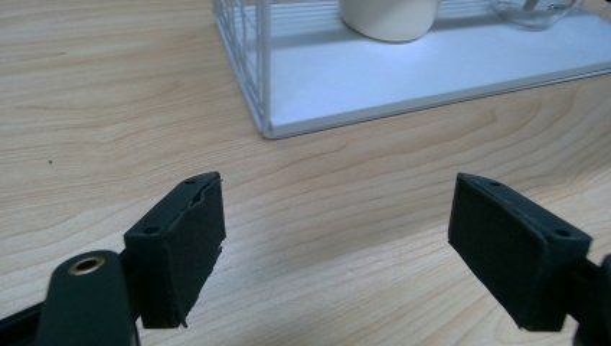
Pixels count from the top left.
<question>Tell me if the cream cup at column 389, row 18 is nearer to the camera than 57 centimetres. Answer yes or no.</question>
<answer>Yes</answer>
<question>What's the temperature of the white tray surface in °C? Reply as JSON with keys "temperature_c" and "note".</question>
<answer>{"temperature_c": null, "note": "can't tell from a photo"}</answer>
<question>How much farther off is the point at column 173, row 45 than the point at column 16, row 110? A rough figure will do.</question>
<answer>Approximately 6 centimetres</answer>
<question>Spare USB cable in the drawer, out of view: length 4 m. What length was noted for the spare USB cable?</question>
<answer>4 m</answer>
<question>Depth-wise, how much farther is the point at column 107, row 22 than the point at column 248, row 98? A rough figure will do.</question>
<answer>Approximately 5 centimetres</answer>
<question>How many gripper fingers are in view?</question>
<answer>Two fingers</answer>
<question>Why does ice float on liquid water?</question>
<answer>Ice is less dense than liquid water because water expands as it freezes.</answer>
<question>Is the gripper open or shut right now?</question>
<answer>The gripper is open, with a wide gap between its fingers.</answer>
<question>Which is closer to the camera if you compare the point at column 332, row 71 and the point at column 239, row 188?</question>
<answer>The point at column 239, row 188</answer>
